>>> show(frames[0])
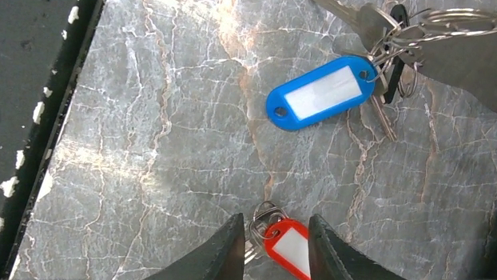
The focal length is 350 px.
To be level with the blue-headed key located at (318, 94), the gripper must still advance 1.5 inches.
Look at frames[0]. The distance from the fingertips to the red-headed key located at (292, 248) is 1.1 inches.
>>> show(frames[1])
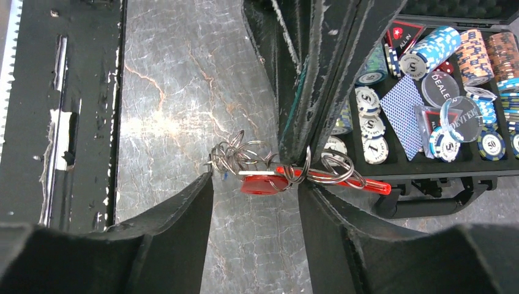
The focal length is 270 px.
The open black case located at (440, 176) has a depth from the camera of 12.2 inches.
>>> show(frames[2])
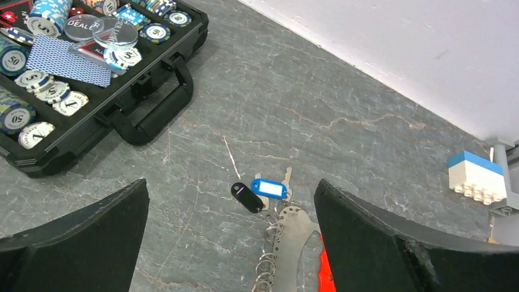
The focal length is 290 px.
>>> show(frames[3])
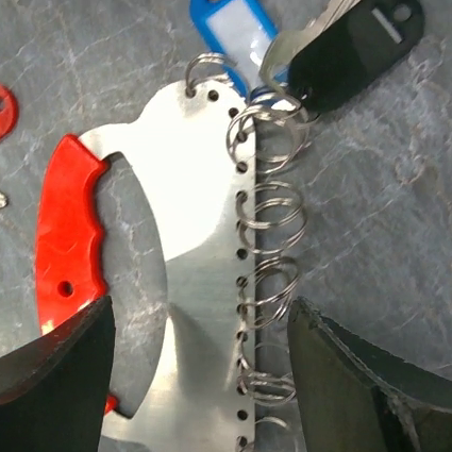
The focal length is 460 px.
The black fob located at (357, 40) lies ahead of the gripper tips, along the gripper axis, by 2.6 inches.
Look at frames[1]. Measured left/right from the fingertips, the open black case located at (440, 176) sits 8.5 inches to the right.
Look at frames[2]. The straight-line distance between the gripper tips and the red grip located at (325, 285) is 10.2 inches.
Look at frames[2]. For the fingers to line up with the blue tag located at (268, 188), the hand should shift 1.8 inches to the right.
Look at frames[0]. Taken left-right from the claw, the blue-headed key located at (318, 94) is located 0.7 inches to the right.
